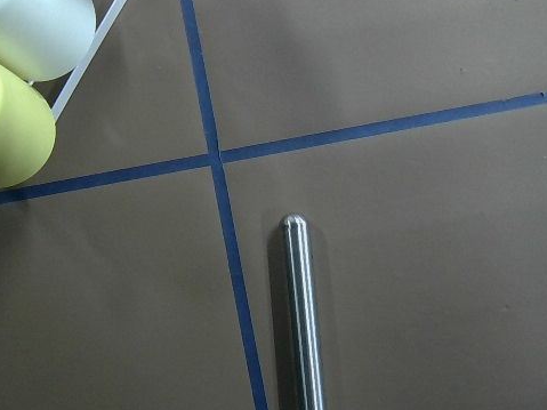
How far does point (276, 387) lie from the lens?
0.419 meters

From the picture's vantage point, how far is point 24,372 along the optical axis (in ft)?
1.386

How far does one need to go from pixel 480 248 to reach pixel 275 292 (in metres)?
0.166

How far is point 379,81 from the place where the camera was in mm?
420

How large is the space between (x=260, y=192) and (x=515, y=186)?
0.202 meters

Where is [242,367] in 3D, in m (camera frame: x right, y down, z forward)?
(-0.024, 0.129, 0.420)

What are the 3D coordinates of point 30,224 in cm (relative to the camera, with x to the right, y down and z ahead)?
(-19.2, 1.5, 42.4)

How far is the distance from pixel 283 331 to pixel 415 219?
0.137 meters

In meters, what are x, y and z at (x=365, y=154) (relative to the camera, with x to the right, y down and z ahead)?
(0.073, -0.040, 0.420)

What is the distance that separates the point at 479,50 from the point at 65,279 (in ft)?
1.226

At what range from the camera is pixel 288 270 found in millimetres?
409

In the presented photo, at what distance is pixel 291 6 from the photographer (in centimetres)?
42.3

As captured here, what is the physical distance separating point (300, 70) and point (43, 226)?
23.8cm

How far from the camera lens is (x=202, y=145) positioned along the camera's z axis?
0.423 metres

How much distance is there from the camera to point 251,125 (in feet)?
1.384

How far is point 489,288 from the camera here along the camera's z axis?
0.416m

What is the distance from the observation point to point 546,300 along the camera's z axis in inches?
16.31

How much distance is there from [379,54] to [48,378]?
0.367 meters
